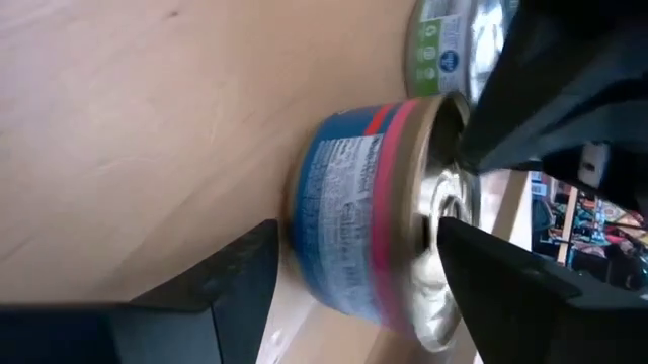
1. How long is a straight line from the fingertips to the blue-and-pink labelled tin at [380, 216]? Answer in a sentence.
The gap between the jaw tips and the blue-and-pink labelled tin at [380, 216] is about 0.016 meters.
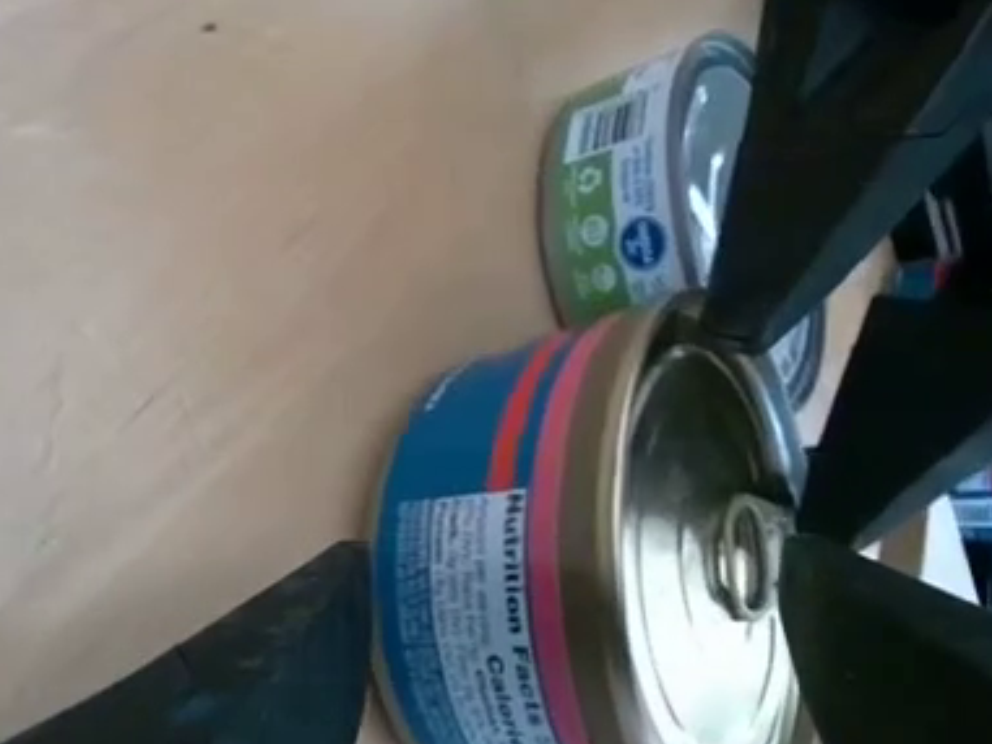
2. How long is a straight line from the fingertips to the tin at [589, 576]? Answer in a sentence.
The gap between the jaw tips and the tin at [589, 576] is about 0.005 meters.
